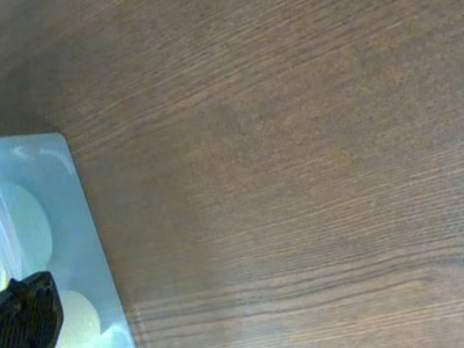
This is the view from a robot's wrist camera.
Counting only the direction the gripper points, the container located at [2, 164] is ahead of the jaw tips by 20.5 cm.
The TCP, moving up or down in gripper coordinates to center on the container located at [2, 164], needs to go 7.9 cm down.
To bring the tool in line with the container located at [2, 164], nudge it left.
